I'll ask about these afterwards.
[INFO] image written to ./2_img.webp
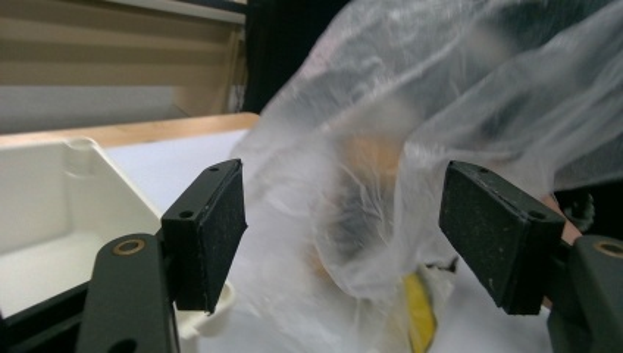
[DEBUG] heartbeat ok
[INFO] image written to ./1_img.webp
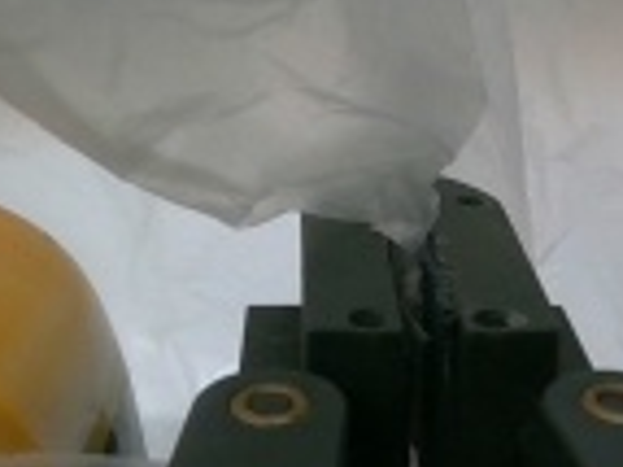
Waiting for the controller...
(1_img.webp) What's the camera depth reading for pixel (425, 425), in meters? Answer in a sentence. Pixel (425, 425) appears at a camera distance of 0.09 m.
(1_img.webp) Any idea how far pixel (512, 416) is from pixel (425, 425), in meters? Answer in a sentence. As the crow flies, pixel (512, 416) to pixel (425, 425) is 0.01 m.
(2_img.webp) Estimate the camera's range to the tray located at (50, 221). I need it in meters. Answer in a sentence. The camera depth at the tray located at (50, 221) is 0.25 m.
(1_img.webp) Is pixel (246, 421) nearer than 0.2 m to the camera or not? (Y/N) Y
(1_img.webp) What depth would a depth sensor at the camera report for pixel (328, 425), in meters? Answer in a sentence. The range from the camera to pixel (328, 425) is 0.07 m.
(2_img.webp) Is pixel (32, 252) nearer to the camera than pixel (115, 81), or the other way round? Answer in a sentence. Checking pixel (115, 81) against pixel (32, 252), the one with less depth is pixel (32, 252).
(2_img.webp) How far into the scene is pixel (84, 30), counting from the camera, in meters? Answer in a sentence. From the lens, pixel (84, 30) is about 1.23 m away.
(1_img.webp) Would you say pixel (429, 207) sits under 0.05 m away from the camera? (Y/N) N
